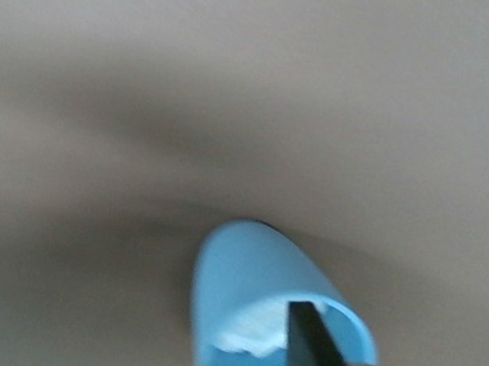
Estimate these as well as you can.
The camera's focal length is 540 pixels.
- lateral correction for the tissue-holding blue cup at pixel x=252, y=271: right
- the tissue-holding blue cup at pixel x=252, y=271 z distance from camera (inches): 10.2
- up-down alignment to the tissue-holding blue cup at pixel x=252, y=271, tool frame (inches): 0.9 down
